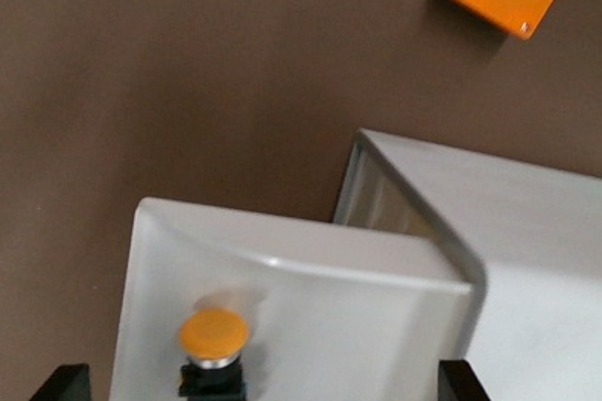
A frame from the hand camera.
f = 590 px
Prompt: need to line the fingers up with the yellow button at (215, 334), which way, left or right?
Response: From what I can see, left.

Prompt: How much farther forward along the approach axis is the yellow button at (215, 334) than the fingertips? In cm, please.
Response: Around 15.6 centimetres forward.

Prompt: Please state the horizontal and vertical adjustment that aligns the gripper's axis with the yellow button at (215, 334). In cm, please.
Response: Move the gripper 3.7 centimetres left and 5.6 centimetres down.

